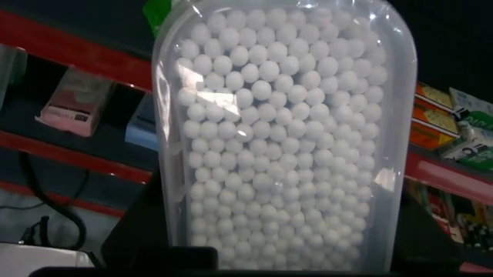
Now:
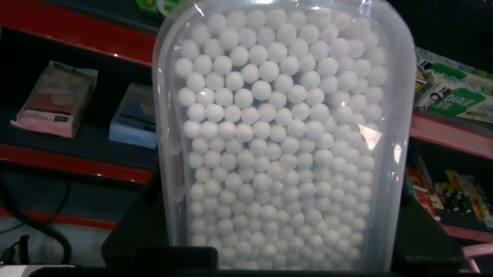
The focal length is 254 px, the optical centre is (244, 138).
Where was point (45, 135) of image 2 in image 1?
[66, 132]
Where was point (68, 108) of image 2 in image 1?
[89, 108]
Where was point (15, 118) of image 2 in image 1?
[38, 115]
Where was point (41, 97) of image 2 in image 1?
[64, 94]
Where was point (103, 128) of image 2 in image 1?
[120, 130]
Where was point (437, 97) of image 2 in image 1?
[470, 151]
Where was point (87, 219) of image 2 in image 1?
[102, 207]
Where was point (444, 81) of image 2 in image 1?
[480, 138]
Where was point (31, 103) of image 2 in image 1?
[55, 100]
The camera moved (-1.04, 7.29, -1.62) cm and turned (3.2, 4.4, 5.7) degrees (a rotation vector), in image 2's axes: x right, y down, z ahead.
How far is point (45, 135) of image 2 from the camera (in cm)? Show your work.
Same point in image 1: (66, 132)
Lens distortion: small
Without the rotation = (66, 132) rotated by (-3.2, -4.4, -5.7) degrees = (36, 166)
Disparity in y = 166 - 135 = 31 px
Pixels from centre = 166 - 138 = 28 px
Depth = (focal length × move down - pixels from centre × move ahead) / disparity = (254 × 7.29 - 28 × (-1.62)) / 31 = (1851.66 - (-45.36)) / 31 = 1897.02 / 31 = 61.2 cm
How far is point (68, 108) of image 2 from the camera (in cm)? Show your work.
Same point in image 1: (89, 108)
Lens distortion: small
Without the rotation = (89, 108) rotated by (-3.2, -4.4, -5.7) degrees = (60, 138)
Disparity in y = 138 - 108 = 30 px
Pixels from centre = 138 - 138 = 0 px
Depth = (focal length × move down - pixels from centre × move ahead) / disparity = (254 × 7.29 - 0 × (-1.62)) / 30 = (1851.66 - 0) / 30 = 1851.66 / 30 = 61.7 cm
